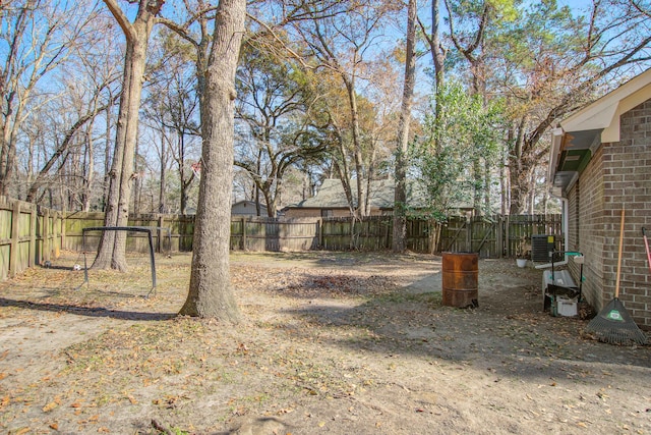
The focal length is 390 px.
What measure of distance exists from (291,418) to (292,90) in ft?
76.2

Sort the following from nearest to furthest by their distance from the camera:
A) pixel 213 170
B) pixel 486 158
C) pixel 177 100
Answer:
pixel 213 170 < pixel 486 158 < pixel 177 100

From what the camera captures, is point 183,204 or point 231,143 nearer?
point 231,143

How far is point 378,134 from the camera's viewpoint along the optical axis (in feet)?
84.0

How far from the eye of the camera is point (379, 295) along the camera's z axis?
8.12m

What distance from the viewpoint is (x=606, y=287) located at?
532 centimetres

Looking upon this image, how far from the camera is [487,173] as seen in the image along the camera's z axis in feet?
50.1

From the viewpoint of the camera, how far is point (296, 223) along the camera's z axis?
20.4 meters

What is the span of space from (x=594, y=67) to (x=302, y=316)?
16.0 m

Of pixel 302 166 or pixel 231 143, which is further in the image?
pixel 302 166

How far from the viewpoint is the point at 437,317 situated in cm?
624

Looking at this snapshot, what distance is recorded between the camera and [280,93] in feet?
80.5

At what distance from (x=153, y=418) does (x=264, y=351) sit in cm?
158

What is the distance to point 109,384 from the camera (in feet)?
10.9

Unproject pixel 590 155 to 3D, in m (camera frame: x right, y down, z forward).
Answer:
(4.37, -1.02, 6.43)

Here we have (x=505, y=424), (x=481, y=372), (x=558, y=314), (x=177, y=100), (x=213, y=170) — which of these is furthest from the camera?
(x=177, y=100)

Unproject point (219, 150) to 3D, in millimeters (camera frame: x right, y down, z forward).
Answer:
(-1423, -899, 5219)

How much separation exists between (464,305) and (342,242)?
13.4 meters

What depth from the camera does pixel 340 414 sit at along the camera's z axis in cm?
289

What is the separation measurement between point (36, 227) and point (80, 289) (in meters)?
4.29

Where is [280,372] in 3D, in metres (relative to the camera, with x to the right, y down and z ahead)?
(-0.43, 1.47, 3.70)

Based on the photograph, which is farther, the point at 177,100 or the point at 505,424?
the point at 177,100

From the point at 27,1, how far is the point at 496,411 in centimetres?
1842
